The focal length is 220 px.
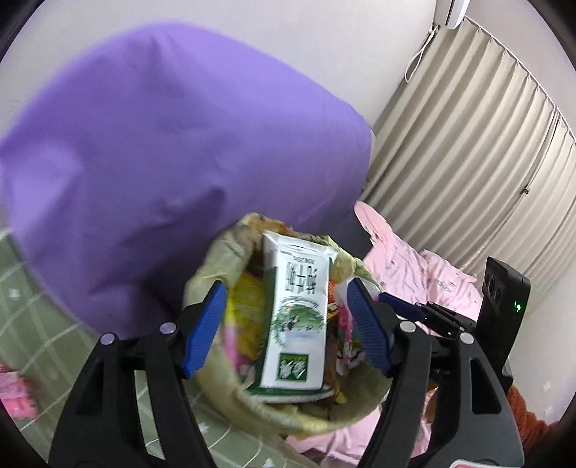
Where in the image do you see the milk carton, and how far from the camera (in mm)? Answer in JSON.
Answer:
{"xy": [295, 323], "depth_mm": 175}

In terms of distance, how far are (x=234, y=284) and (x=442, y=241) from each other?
2.096m

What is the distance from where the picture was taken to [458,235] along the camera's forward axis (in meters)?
1.528

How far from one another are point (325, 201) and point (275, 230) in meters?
0.398

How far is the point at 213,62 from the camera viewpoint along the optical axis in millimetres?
158

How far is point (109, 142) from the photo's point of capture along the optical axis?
0.126 meters

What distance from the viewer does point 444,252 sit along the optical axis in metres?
1.686

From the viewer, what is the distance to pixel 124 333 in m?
0.166

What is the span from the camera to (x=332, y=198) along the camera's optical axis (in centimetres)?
64.7

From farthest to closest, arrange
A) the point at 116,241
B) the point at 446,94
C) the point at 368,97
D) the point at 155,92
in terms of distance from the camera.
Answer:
1. the point at 446,94
2. the point at 368,97
3. the point at 116,241
4. the point at 155,92

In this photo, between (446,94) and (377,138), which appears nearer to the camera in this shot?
(446,94)

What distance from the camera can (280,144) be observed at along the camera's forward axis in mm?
259

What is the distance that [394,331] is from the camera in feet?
0.237

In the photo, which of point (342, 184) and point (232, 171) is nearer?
point (232, 171)

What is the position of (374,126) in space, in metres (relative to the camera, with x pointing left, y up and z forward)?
(-0.770, 0.924, 1.662)

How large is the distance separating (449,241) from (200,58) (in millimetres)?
2158

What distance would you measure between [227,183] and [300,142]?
15.2 cm

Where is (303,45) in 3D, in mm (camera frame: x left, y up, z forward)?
(-32, 355, 305)
